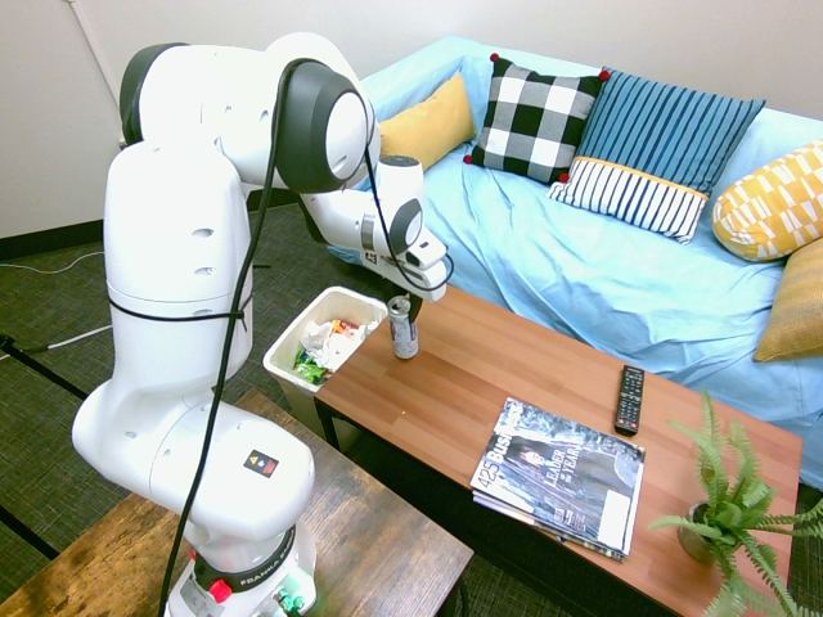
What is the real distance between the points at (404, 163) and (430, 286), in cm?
22.2
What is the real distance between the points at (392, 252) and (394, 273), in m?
0.18
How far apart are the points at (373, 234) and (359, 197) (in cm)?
6.7
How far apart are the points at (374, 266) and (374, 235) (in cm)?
23.2
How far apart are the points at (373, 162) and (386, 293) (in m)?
0.48
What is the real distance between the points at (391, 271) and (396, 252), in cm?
17.8
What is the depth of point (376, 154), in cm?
59.5
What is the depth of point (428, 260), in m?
0.90
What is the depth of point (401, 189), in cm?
81.1
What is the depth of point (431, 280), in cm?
91.4
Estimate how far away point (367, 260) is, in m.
1.03
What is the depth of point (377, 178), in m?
0.85
